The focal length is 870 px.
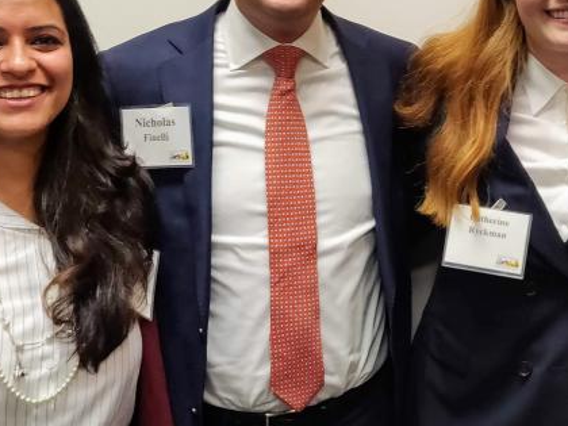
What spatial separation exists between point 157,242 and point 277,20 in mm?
516

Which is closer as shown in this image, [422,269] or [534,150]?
[534,150]

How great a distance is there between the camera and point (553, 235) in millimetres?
1645

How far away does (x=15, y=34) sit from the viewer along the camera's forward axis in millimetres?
1555

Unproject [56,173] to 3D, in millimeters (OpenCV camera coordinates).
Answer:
(-396, -69, 1634)

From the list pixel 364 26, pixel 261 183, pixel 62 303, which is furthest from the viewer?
pixel 364 26

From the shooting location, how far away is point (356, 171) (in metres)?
1.87

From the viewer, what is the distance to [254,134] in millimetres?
1837

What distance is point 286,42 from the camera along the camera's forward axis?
1887 mm

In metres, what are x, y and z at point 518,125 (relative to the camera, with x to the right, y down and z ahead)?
(0.49, -0.18, 1.77)

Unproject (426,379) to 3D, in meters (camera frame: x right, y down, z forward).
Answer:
(0.31, 0.36, 1.86)

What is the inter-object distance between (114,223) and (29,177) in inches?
6.5

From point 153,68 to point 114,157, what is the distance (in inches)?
10.0

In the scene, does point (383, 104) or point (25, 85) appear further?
point (383, 104)

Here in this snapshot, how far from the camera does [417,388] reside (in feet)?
6.17

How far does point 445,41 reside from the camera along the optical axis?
197 centimetres

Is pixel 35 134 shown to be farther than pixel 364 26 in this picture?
No

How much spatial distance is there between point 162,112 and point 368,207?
1.53 feet

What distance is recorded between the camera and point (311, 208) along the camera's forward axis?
181 centimetres

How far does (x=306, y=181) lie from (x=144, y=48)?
0.45 metres

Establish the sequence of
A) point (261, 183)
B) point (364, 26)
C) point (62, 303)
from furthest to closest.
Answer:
point (364, 26)
point (261, 183)
point (62, 303)

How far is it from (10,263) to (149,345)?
30 cm

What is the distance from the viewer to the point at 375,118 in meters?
1.89
